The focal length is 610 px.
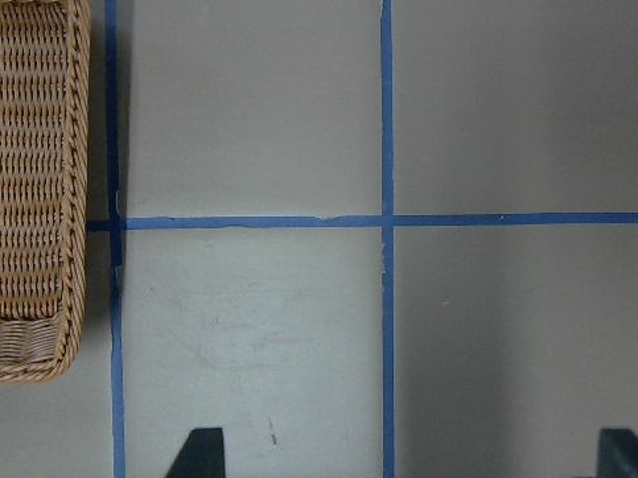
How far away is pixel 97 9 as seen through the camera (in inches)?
21.18

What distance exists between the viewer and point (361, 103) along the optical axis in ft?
1.739

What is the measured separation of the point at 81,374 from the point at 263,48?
1.079 feet

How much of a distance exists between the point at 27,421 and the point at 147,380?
11.3cm

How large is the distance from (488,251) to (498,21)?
20.2 cm

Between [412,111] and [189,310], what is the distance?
263mm

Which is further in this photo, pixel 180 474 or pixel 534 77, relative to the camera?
pixel 534 77

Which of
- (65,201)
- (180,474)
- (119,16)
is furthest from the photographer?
(119,16)

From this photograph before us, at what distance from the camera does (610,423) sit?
535mm

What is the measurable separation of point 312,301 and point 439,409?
0.149 meters

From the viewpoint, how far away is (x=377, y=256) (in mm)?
538

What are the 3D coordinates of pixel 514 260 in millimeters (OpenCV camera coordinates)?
(173, 19, 531)

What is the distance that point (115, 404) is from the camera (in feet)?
1.833

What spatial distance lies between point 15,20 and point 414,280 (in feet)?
1.353

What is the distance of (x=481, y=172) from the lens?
0.528 metres

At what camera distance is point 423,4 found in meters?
0.522

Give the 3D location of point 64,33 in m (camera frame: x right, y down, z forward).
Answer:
(-0.220, -0.178, 0.540)

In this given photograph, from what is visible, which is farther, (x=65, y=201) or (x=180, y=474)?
(x=65, y=201)

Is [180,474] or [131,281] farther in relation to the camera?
[131,281]

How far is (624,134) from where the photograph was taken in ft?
1.701

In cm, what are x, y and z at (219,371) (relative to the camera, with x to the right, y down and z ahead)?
(-8.7, 11.7, 55.2)

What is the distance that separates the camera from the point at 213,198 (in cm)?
54.3

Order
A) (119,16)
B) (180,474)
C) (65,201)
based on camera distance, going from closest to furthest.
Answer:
(180,474)
(65,201)
(119,16)
